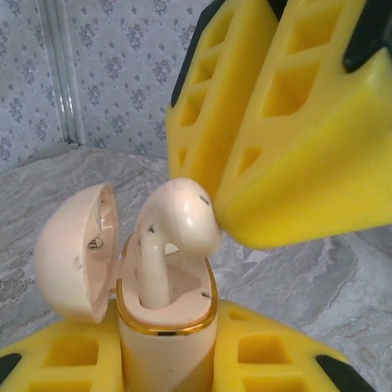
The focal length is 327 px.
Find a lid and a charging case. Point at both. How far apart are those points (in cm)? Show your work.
Lid: at (72, 253), depth ≈ 6.3 cm
Charging case: at (166, 318), depth ≈ 6.3 cm
Offset in the image plane ≈ 2.2 cm
Depth offset = 6.3 - 6.3 = 0.0 cm
Straight-line distance = √(offset in the image plane² + depth offset²) = √(2.2² + 0.0²) = 2.2 cm
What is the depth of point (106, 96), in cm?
76.1
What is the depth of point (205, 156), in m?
0.079
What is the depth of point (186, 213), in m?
0.060
